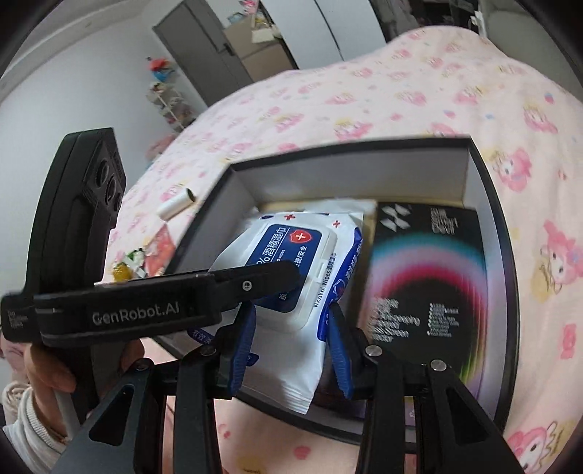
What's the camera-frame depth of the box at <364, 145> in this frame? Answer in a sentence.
The image puts the box at <364, 145> at a depth of 19.7 centimetres.
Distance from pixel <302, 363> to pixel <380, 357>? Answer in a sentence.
The Euclidean distance from pixel <380, 357> to pixel <302, 363> measures 5.4 centimetres.
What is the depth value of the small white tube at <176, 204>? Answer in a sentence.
The depth of the small white tube at <176, 204> is 48.7 centimetres.
